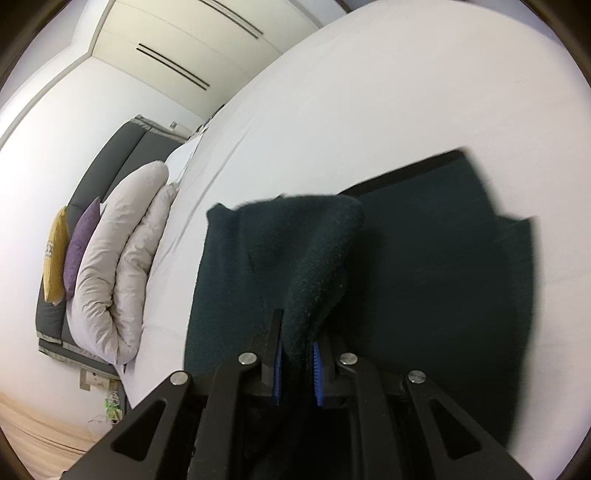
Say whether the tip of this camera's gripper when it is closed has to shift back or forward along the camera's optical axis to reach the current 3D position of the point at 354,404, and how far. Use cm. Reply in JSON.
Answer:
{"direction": "back", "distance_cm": 7.1}

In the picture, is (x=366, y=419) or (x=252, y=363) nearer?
(x=366, y=419)

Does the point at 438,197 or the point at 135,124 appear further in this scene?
the point at 135,124

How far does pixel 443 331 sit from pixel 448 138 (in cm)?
16.1

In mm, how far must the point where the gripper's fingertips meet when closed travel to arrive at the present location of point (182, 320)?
332

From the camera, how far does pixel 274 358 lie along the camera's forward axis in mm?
81

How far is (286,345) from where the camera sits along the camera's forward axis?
0.095 meters

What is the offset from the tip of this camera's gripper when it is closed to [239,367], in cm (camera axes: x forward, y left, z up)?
(-5.7, 2.1, -0.5)

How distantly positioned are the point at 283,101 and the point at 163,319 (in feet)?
1.967

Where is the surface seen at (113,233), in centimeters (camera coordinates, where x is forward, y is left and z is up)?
(65.2, 69.1, 7.9)

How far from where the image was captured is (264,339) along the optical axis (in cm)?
9.3

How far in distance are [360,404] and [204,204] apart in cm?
55.1

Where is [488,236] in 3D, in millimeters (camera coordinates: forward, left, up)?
(99, -116, 11)

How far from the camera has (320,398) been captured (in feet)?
0.212

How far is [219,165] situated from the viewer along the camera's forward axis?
0.575m

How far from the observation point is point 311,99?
0.352 metres

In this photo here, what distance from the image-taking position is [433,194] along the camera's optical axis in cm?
13.5

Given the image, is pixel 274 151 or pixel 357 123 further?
pixel 274 151

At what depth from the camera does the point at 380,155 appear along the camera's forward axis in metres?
0.195

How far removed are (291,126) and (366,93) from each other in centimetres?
15.4

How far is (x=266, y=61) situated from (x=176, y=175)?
1.494m

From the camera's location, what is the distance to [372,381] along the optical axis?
0.064 m

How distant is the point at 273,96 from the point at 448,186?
1.956 ft

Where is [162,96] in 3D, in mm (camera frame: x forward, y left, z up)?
(1764, 1507, 1792)

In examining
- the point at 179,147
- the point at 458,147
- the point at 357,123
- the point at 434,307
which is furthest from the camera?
the point at 179,147

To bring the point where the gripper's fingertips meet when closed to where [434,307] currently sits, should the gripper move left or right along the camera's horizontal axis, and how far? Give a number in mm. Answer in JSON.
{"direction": "right", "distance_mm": 77}

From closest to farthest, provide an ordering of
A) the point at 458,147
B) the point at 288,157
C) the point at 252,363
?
the point at 252,363 < the point at 458,147 < the point at 288,157
